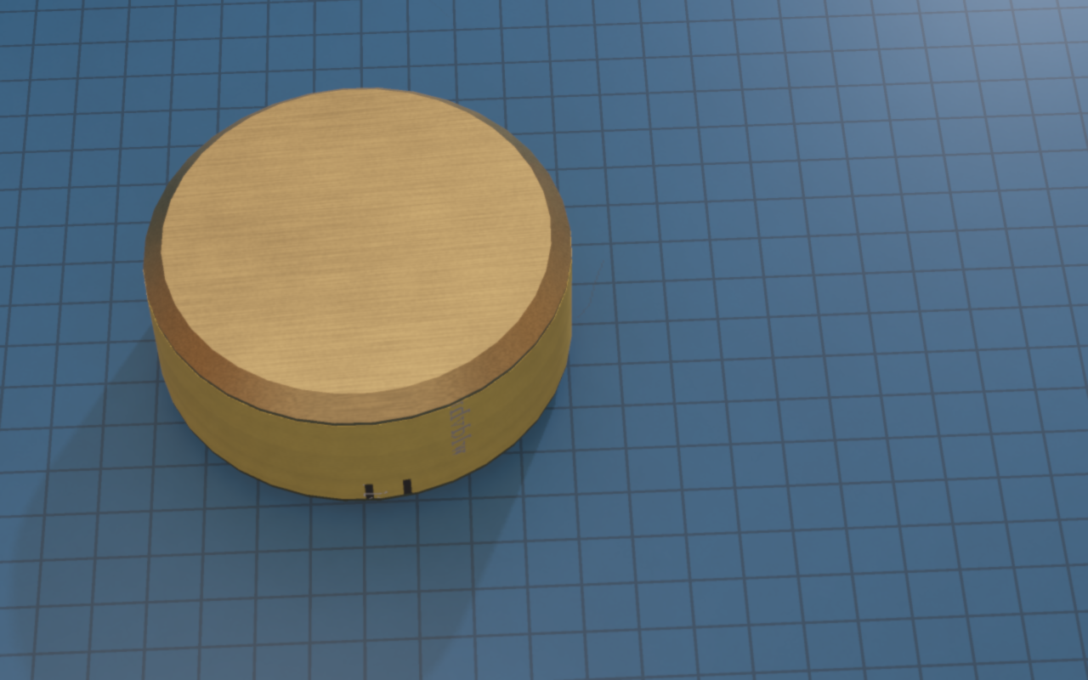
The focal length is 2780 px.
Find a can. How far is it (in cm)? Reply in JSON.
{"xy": [360, 292], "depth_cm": 54.0}
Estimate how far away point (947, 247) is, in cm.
59.1
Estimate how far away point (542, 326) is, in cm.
53.9
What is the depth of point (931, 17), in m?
0.630
